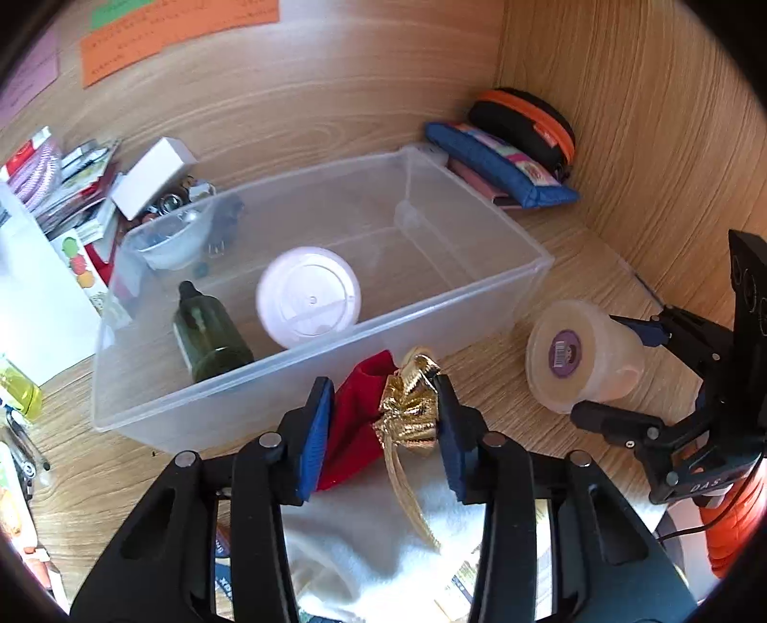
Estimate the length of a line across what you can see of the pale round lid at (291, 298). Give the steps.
Physical size ≈ 5.7 cm
Opposite edges: (256, 310), (356, 277)
Size in the image = sqrt((356 - 256)^2 + (310 - 277)^2) = 105 px
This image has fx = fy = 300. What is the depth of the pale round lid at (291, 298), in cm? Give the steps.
Distance from the camera = focal length * physical size / size in the image = 300 * 5.7 / 105 = 16.3 cm
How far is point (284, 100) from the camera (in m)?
0.24
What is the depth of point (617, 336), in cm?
12.6
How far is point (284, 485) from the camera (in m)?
0.07
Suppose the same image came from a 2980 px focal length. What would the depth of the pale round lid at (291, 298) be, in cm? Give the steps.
Distance from the camera = focal length * physical size / size in the image = 2980 * 5.7 / 105 = 161.8 cm
